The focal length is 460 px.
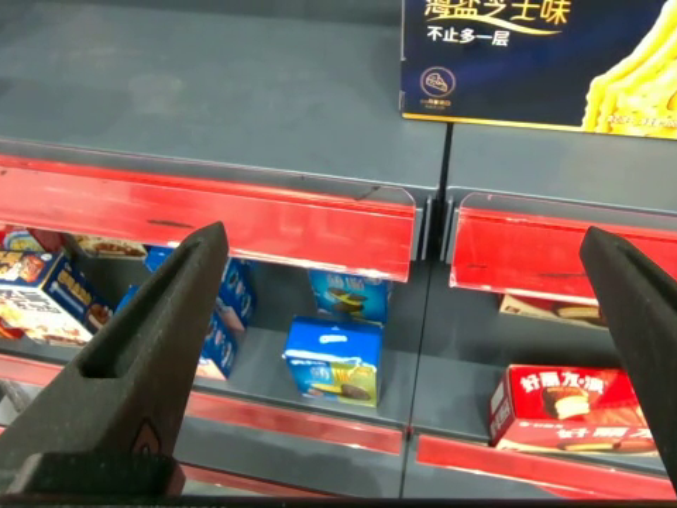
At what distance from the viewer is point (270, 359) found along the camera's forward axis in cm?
63.2

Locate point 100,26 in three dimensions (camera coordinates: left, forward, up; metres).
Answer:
(0.162, 0.327, 0.156)

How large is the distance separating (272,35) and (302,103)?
0.074 metres

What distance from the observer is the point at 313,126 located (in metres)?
0.251

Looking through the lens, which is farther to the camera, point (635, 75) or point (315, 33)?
point (315, 33)

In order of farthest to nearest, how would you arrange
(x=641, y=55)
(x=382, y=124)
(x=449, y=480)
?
(x=449, y=480), (x=382, y=124), (x=641, y=55)

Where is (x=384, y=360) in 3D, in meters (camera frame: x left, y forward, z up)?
(-0.063, 0.625, -0.145)

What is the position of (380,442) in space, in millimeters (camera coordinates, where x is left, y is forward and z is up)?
(-55, 600, -247)

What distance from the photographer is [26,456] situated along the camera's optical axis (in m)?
0.066

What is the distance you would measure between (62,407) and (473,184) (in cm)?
18.7

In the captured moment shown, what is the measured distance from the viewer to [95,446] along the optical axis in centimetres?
6.7

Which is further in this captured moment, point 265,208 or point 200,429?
point 200,429

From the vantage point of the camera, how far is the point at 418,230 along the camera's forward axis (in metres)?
0.223

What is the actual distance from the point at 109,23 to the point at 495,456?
1.899 ft

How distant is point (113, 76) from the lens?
291mm

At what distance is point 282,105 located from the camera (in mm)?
263

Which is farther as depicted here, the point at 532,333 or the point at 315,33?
the point at 532,333

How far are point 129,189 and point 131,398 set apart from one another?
194mm

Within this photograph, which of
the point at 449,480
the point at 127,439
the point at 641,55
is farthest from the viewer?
the point at 449,480

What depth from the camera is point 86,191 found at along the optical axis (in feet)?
0.829

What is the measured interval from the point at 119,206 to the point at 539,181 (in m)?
0.216

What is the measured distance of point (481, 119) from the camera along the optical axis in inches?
9.34

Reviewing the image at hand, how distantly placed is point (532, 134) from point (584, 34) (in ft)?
0.176
